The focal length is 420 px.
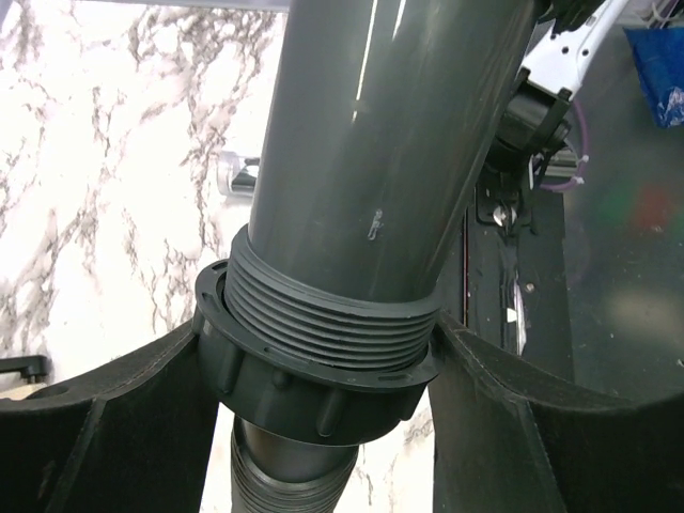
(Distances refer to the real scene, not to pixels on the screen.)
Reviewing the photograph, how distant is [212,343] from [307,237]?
3.2 cm

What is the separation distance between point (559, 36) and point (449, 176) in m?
0.42

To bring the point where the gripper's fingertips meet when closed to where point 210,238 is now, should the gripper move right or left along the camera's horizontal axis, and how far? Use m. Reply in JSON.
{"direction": "left", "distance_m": 0.169}

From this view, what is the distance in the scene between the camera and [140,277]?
0.53 metres

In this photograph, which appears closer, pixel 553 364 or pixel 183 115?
pixel 553 364

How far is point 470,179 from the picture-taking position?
0.300 ft

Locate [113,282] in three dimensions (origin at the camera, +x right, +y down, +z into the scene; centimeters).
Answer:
(-29.1, 2.7, 52.4)

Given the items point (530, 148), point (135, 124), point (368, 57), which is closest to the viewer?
point (368, 57)

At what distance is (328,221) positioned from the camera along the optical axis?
85 millimetres

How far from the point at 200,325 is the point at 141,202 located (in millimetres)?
531

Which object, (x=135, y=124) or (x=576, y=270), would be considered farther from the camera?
(x=135, y=124)

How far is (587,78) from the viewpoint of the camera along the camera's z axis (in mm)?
611

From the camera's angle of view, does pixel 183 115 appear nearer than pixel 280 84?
No

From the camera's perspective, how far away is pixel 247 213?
554mm

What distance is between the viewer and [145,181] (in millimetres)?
571

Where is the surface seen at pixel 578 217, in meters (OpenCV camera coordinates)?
(0.307, -0.058, 0.546)

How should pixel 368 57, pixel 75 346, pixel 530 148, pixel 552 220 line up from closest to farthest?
pixel 368 57
pixel 530 148
pixel 75 346
pixel 552 220

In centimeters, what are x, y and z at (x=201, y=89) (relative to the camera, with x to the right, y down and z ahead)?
(-21.4, -25.7, 62.0)

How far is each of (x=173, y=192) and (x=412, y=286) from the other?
0.54 m

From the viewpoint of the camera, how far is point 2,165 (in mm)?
581

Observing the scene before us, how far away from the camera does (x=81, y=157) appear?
0.58 m

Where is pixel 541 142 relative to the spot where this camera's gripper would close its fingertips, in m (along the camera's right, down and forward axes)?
(0.220, -0.148, 0.303)

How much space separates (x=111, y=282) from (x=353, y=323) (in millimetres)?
529

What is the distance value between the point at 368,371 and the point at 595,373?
0.50 m

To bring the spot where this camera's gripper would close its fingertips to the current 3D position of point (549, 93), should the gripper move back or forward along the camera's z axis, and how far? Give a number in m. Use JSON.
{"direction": "forward", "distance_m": 0.277}

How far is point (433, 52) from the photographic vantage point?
2.97 inches

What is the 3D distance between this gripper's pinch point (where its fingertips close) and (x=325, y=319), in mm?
64
